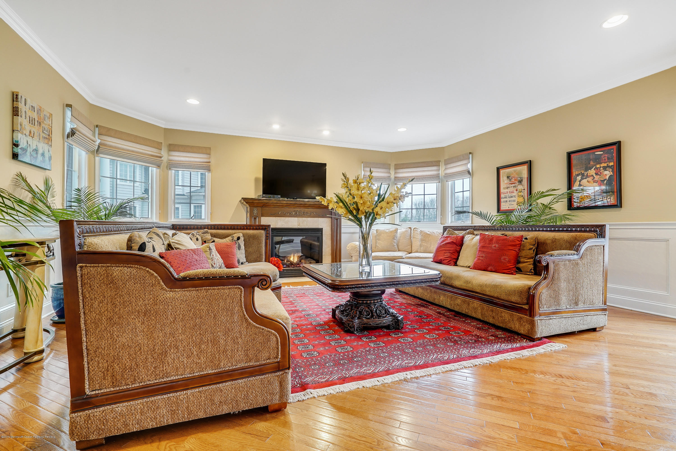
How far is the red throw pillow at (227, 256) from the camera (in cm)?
361.5
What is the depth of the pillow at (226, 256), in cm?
361.5
